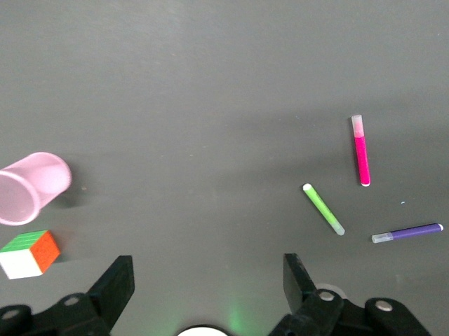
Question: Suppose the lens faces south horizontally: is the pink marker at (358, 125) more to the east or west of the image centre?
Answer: west

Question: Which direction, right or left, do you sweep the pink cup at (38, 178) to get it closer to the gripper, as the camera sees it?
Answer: right

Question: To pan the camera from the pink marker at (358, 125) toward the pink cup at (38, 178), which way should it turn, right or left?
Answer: left

